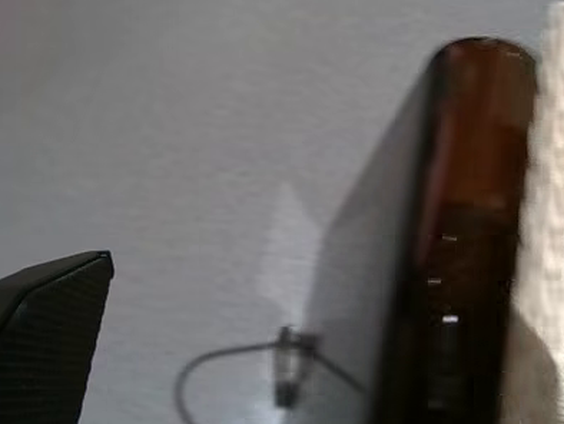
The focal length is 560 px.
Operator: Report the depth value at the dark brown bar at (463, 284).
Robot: Approximately 20.9 cm.
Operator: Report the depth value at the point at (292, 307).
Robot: Approximately 58.5 cm.
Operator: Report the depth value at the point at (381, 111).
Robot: Approximately 64.6 cm.
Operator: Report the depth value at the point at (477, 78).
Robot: Approximately 24.5 cm.
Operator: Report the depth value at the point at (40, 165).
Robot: Approximately 67.1 cm.
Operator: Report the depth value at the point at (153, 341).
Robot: Approximately 58.7 cm.
